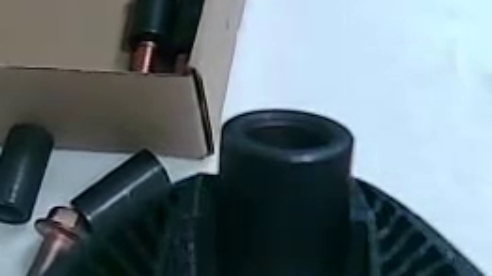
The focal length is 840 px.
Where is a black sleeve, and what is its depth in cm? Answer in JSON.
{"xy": [282, 267], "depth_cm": 13.1}
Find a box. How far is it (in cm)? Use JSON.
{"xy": [8, 106], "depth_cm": 31.9}
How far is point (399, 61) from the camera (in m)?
0.36
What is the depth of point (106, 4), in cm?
38.6
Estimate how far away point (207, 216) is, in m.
0.13
